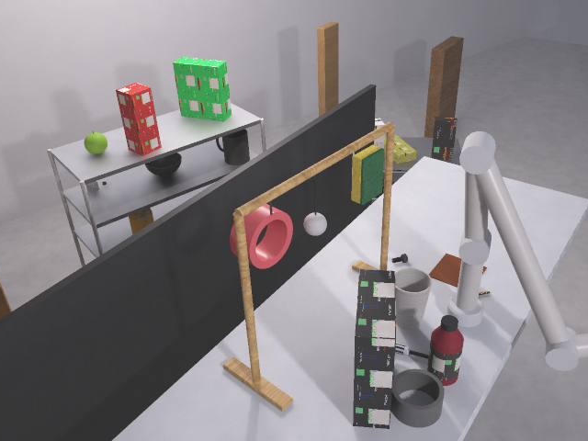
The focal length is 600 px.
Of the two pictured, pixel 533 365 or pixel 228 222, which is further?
pixel 533 365

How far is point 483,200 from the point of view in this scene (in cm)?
108.8

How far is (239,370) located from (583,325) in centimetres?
160.8

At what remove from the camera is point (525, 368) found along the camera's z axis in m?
2.062

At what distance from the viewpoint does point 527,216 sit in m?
1.575

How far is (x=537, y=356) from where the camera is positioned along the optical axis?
2109 mm

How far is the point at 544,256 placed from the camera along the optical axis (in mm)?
1427

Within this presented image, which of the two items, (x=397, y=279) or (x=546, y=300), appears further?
(x=397, y=279)

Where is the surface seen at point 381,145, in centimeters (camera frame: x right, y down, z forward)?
(35.5, -30.3, 240.5)

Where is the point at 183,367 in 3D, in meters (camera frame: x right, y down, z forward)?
(-0.274, 0.362, 1.478)

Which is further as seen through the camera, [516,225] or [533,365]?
[533,365]

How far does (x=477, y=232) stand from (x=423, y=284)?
0.174 m

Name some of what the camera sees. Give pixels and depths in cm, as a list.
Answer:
- cup (411, 301): 118.6 cm
- box (374, 348): 93.7 cm
- ball (315, 224): 107.1 cm

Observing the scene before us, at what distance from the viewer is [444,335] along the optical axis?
1064 millimetres

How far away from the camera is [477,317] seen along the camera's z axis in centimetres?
122.4

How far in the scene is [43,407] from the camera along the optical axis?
3.760ft

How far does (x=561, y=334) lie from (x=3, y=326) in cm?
98.3

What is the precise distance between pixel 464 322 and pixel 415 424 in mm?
279
